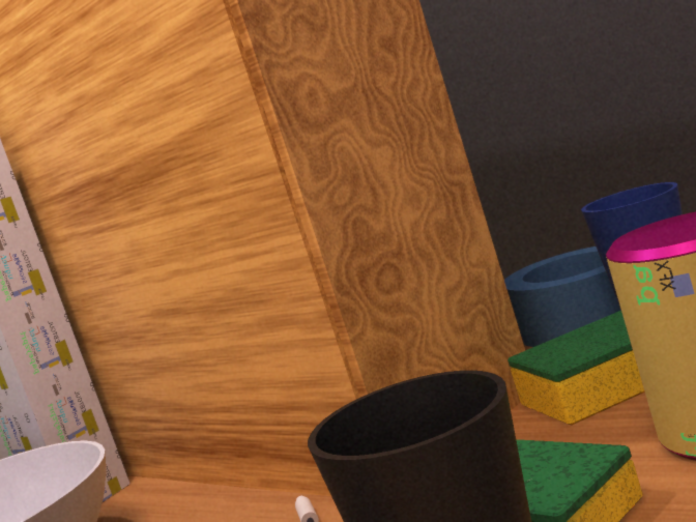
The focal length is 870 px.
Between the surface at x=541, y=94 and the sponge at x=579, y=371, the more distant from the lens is the surface at x=541, y=94.
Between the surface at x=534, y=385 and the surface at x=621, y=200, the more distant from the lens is the surface at x=621, y=200.
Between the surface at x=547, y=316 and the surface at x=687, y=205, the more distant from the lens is the surface at x=687, y=205.
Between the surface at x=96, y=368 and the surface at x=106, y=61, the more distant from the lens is the surface at x=96, y=368.
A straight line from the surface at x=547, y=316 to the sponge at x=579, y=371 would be 15.5 cm long.
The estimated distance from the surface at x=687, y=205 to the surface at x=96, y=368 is 57.7 cm.
